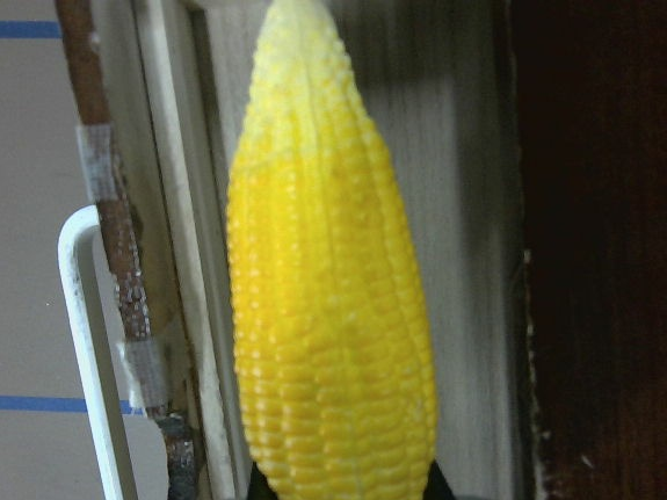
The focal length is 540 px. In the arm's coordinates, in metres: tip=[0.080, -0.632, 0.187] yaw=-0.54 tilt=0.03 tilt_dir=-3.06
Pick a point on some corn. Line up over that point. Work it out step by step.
Corn: at (333, 354)
Spot straight below the gripper: (340, 473)
Gap right in the image: about -0.003 m
Gap up in the image: about 0.047 m
Image right, in the arm's axes = (cos(yaw), sin(yaw)) = (cos(-0.54), sin(-0.54)) = (0.858, -0.514)
Image up, in the arm's axes = (-sin(yaw), cos(yaw)) = (0.514, 0.858)
Move = gap right * image right + gap up * image up = -0.003 * (0.858, -0.514) + 0.047 * (0.514, 0.858) = (0.022, 0.042) m
New position = tip + move = (0.080, -0.632) + (0.022, 0.042) = (0.102, -0.590) m
Distance to move = sqrt(0.022^2 + 0.042^2) = 0.047 m
Lined up already (within 0.02 m)? 0.047 >= 0.02, so no
